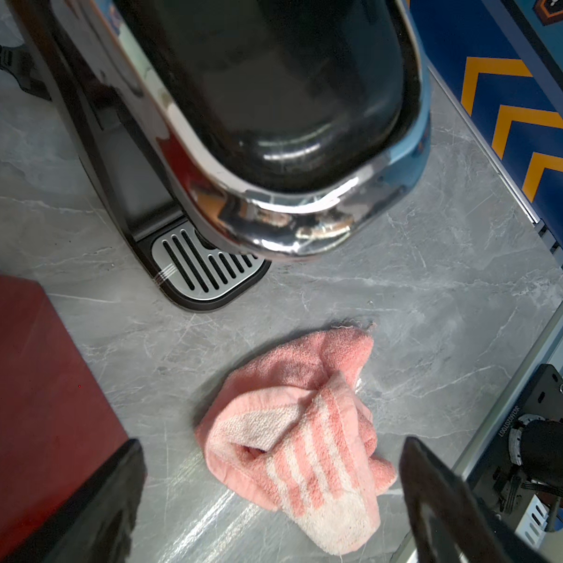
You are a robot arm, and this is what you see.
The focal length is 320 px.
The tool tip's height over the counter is twenty-one centimetres.
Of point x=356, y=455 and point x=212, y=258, point x=356, y=455 is higher.
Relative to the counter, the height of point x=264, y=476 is two centimetres.
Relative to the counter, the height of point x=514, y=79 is three centimetres.
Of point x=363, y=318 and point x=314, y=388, point x=363, y=318 is lower.
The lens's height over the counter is thirty-one centimetres.
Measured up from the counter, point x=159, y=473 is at zero centimetres.
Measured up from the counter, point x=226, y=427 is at two centimetres.
